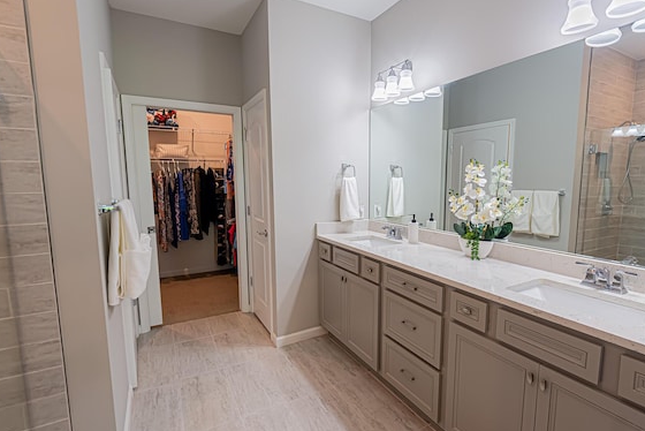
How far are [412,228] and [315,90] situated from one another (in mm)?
1367

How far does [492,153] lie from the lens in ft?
6.49

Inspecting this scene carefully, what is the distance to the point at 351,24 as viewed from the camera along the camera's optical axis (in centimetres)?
284

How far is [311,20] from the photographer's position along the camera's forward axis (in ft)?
8.72

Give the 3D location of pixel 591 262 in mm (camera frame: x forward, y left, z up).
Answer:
(1519, -1289, -223)

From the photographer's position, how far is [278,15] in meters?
2.53

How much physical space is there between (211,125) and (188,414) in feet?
12.8

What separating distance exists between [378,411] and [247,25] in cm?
324

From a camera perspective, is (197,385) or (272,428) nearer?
(272,428)

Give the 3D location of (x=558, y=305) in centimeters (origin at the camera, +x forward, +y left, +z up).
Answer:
(122, -91, -35)

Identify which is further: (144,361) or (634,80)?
(144,361)

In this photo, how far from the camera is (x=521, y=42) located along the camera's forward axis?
181 cm

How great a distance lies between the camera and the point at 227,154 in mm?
4575

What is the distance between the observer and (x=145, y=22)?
2.90 meters

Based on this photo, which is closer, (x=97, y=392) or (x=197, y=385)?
(x=97, y=392)

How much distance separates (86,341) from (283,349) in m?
1.57

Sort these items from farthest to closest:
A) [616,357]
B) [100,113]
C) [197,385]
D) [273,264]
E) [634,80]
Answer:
[273,264]
[197,385]
[100,113]
[634,80]
[616,357]

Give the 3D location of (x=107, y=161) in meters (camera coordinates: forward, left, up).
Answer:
(1.94, 1.22, 0.30)

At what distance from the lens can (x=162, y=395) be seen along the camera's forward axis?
7.24ft

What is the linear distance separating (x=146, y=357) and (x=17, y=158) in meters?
1.94

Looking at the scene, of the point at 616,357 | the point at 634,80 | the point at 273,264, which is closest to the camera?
the point at 616,357

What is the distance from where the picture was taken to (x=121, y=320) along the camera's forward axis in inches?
76.7

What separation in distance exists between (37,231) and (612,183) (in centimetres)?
245
